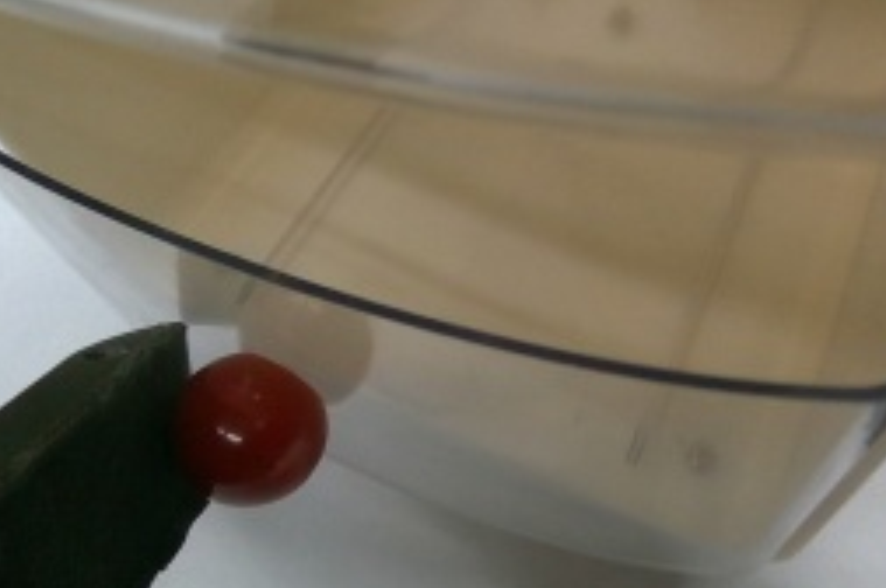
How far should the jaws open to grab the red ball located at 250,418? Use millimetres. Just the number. 18
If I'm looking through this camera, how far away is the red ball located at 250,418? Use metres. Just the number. 0.086
